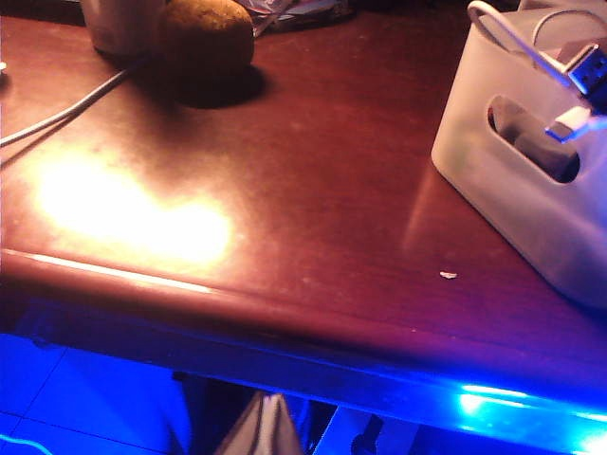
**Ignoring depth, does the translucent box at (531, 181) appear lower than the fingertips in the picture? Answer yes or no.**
No

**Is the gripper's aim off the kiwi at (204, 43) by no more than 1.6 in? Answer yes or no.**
No

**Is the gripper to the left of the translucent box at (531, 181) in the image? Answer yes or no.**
Yes

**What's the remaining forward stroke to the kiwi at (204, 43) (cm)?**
27.0

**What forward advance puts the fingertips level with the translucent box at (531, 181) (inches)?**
5.0

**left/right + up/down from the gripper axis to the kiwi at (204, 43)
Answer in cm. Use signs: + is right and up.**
(-7.0, 4.6)

